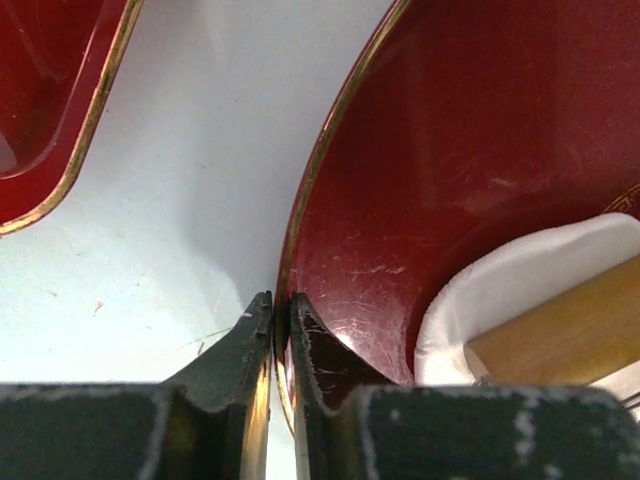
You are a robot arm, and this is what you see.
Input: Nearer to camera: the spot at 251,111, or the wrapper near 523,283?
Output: the spot at 251,111
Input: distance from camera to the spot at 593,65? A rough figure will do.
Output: approx. 14 centimetres
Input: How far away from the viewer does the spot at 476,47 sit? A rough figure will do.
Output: approx. 13 centimetres
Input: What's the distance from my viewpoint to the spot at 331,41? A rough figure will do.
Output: approx. 12 centimetres
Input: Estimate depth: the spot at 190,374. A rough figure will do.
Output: approx. 8 centimetres
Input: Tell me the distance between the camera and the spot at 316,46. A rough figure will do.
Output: approx. 12 centimetres
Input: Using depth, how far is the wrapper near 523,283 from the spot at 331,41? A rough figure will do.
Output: approx. 10 centimetres
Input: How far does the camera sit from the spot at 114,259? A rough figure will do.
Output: approx. 14 centimetres
